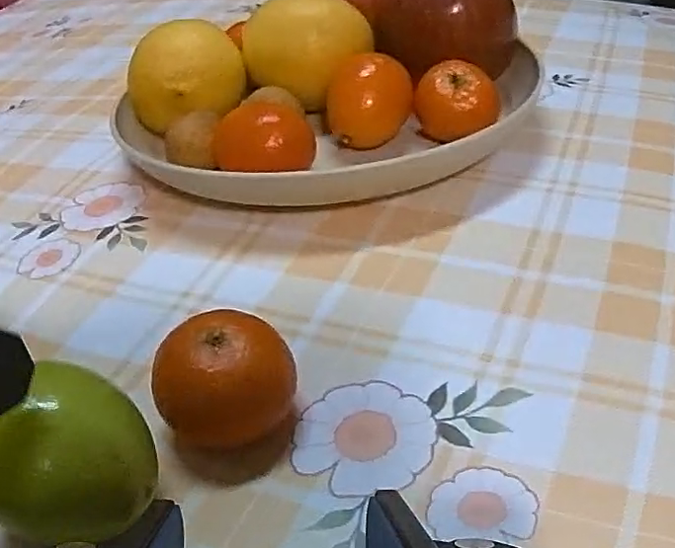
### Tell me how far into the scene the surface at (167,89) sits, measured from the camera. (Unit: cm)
around 30.9 centimetres

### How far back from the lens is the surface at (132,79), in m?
around 0.319 metres

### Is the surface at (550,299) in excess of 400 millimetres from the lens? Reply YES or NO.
NO

